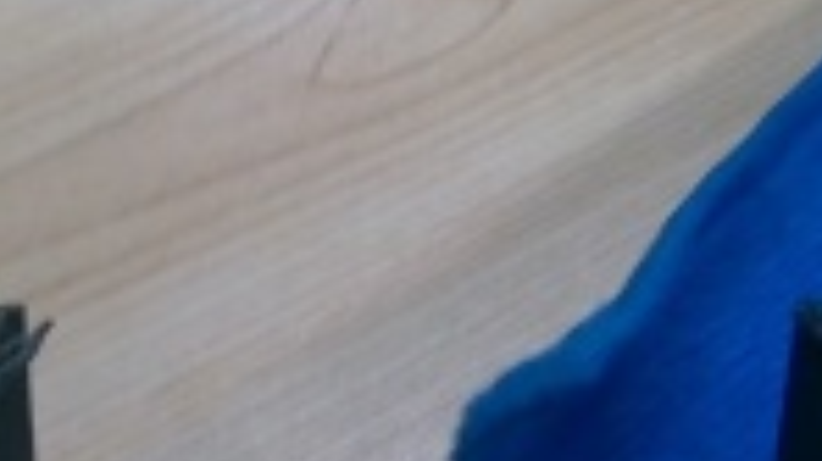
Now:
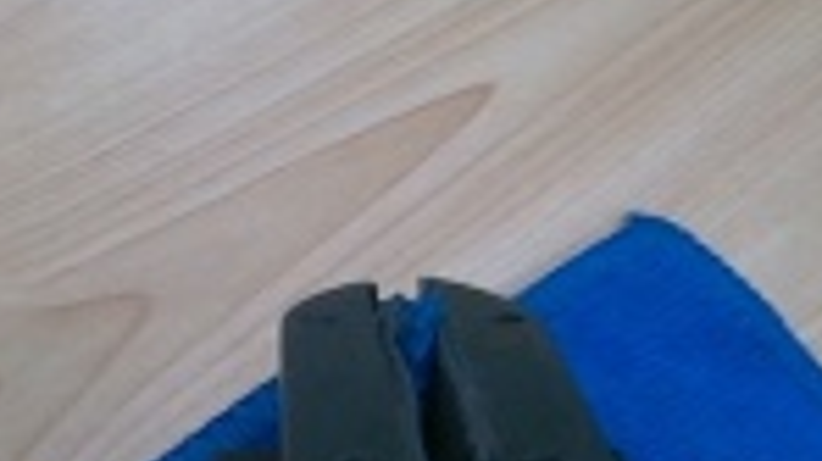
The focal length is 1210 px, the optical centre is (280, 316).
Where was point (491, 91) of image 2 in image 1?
out of view
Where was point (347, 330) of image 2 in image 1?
on the gripper
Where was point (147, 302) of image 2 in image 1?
out of view
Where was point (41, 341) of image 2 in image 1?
out of view
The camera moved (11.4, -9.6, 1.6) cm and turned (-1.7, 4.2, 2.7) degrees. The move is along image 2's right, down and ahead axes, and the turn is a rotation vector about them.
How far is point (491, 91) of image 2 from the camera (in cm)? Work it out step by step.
Same point in image 1: out of view, so can't triangulate
Depth ≈ 20.8 cm
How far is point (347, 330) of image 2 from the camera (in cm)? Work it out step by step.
Same point in image 1: it moves with the camera, so can't triangulate
Depth ≈ 11.6 cm
